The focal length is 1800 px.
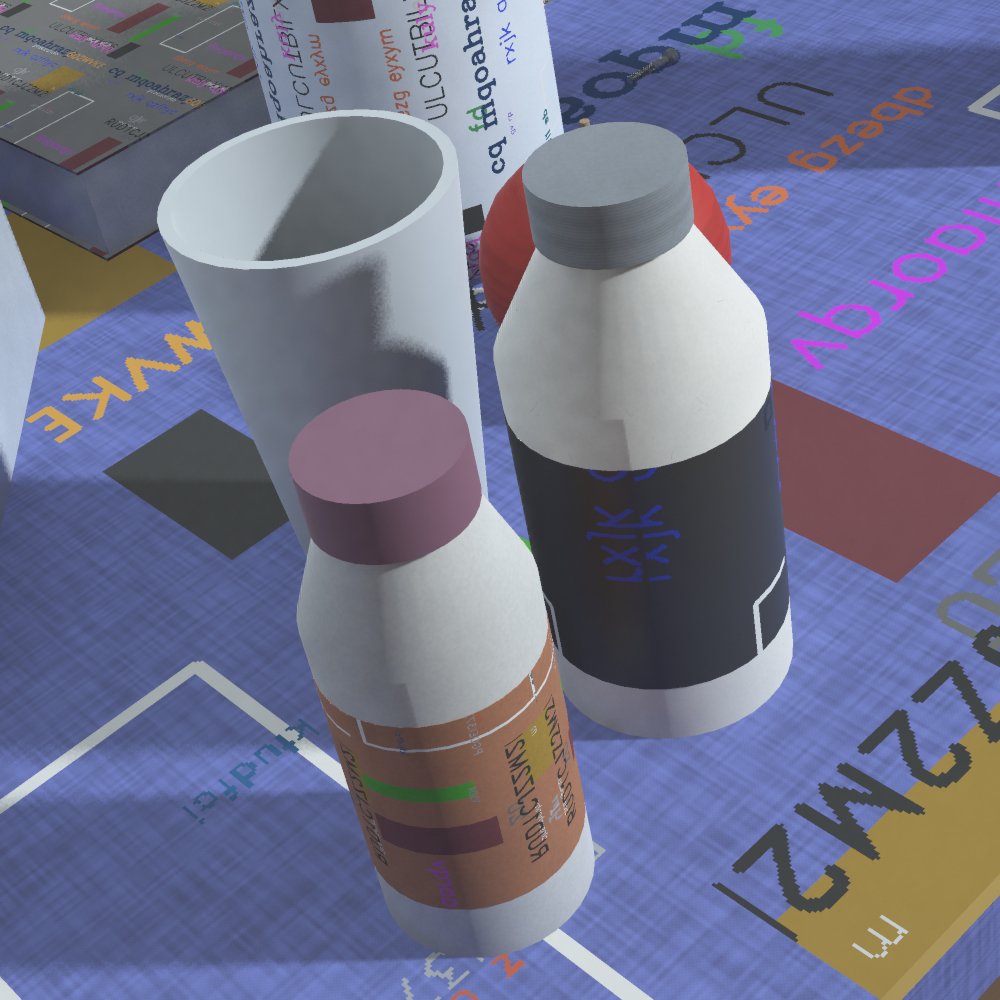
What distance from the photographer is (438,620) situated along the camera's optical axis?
29.6 cm

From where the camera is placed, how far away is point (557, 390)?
1.087 feet

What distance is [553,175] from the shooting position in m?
0.324

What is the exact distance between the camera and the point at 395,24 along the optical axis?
471 mm

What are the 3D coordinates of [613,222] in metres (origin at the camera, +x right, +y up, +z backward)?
(0.020, 0.049, -0.315)

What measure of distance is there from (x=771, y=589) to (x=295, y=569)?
0.425ft

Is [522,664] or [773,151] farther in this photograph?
[773,151]

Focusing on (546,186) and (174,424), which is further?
(174,424)

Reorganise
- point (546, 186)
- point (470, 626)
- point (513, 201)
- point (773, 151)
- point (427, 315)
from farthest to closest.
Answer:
point (773, 151), point (513, 201), point (427, 315), point (546, 186), point (470, 626)

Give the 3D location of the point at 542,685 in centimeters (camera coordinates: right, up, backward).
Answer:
(0.7, -3.3, -31.7)

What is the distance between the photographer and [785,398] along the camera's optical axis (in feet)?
1.526

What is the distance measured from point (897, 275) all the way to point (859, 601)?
0.131 m

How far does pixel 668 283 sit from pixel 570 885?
0.116m

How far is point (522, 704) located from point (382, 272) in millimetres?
101

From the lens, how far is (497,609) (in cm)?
30.1

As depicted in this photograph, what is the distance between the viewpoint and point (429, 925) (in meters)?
0.344

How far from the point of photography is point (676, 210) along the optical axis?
32.0 centimetres

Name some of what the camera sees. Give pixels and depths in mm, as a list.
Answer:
- cup (334, 299): 364 mm
